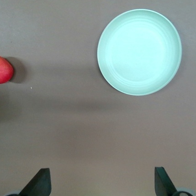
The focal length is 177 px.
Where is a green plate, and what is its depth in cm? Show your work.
Position in the image: (139, 51)
Edge pixels: (139, 9), (139, 95)
Size in pixels = 95 - 9 = 86 px
Actual size ≈ 22.9 cm
Depth = focal length · actual size / size in pixels = 177 · 22.9 / 86 = 47.1 cm
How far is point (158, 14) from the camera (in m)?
0.447
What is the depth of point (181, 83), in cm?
51.4
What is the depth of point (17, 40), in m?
0.511
